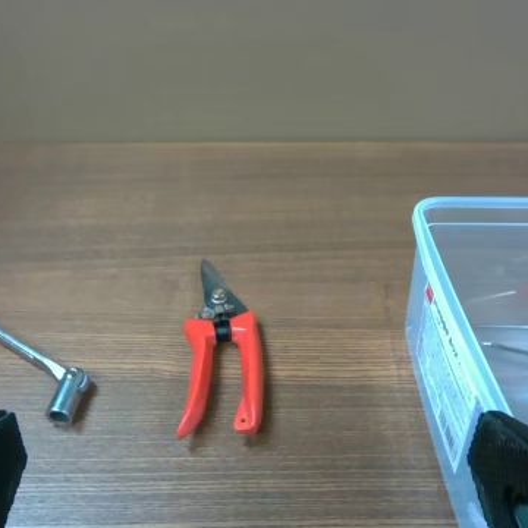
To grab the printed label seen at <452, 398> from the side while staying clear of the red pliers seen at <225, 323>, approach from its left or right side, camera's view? right
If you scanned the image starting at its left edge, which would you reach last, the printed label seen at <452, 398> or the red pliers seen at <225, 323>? the printed label
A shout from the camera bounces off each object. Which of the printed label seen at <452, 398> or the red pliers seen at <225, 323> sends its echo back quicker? the printed label
